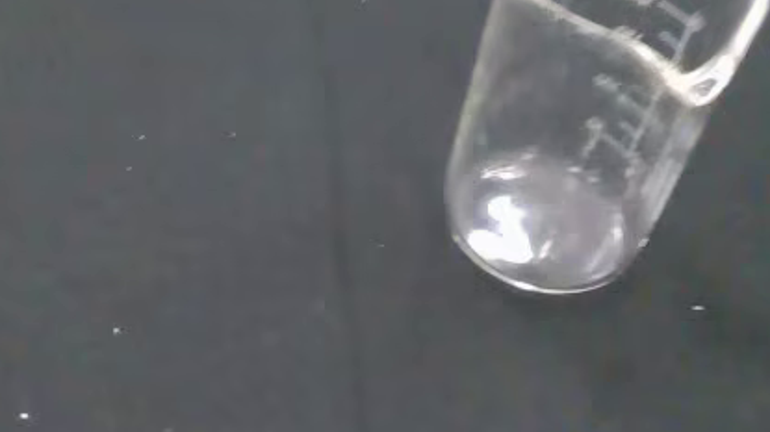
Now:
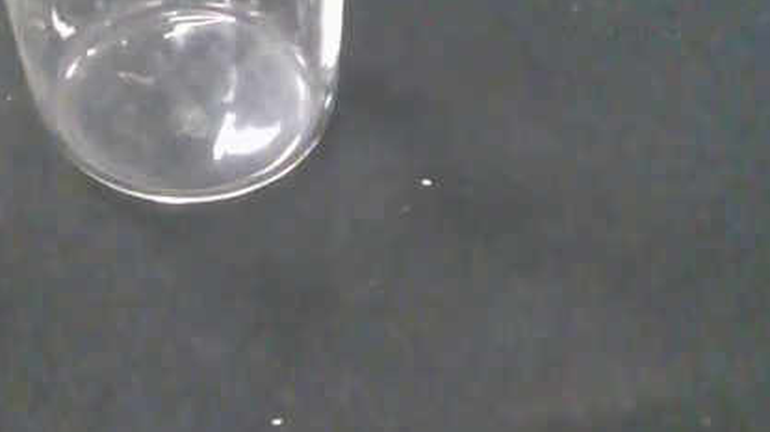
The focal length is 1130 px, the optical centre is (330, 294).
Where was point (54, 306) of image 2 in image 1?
[455, 341]
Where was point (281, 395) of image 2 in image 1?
[602, 426]
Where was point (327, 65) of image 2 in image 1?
[648, 219]
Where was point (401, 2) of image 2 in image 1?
[678, 185]
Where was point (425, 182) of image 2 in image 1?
[697, 308]
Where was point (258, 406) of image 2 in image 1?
[587, 430]
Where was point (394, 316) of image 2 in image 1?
[675, 390]
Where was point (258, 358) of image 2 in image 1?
[586, 399]
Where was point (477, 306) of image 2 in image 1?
[730, 395]
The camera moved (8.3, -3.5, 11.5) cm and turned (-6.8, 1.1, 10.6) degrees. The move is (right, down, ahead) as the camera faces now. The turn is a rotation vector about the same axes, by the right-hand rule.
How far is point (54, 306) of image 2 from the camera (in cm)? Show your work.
Same point in image 1: (455, 341)
Lens distortion: small
With the camera's turn undone = (455, 341) rotated by (6.8, -1.1, -10.6) degrees = (428, 186)
Disparity in x = 428 − 54 = 374 px
Pixels from centre = 428 − 330 = 98 px
Depth = (focal length × move right − pixels from centre × move ahead) ÷ disparity = (1130 × 8.3 − 98 × 11.5) ÷ 374 = (9379 − 1127) ÷ 374 = 8252 ÷ 374 = 22.1 cm
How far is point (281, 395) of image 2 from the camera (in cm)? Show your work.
Same point in image 1: (602, 426)
Lens distortion: small
With the camera's turn undone = (602, 426) rotated by (6.8, -1.1, -10.6) degrees = (585, 242)
Disparity in x = 585 − 281 = 304 px
Pixels from centre = 585 − 330 = 255 px
Depth = (focal length × move right − pixels from centre × move ahead) ÷ disparity = (1130 × 8.3 − 255 × 11.5) ÷ 304 = (9379 − 2932.5) ÷ 304 = 6446.5 ÷ 304 = 21.2 cm
